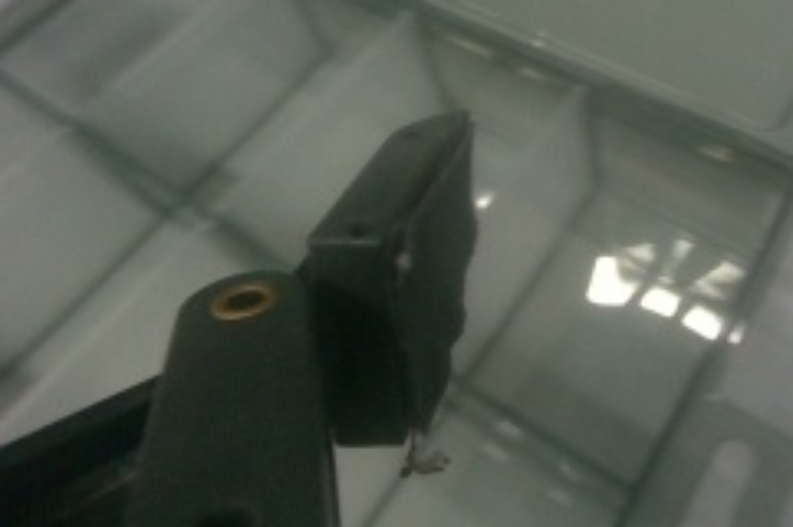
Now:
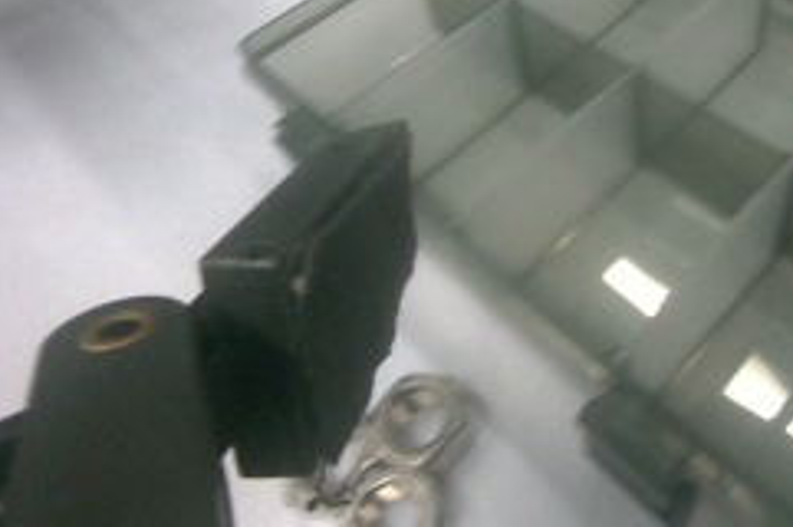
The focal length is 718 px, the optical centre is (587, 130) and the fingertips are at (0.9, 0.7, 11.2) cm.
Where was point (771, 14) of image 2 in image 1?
[443, 75]
